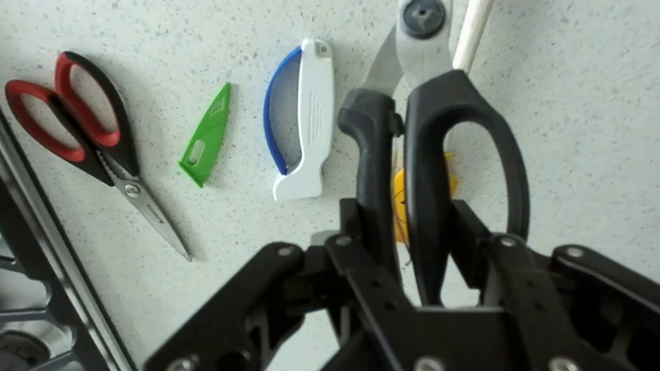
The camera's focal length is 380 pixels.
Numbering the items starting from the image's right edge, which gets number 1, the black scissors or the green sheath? the black scissors
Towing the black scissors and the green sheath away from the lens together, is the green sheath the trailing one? no
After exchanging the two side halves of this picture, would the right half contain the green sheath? yes
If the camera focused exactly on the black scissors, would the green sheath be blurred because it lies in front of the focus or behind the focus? behind the focus
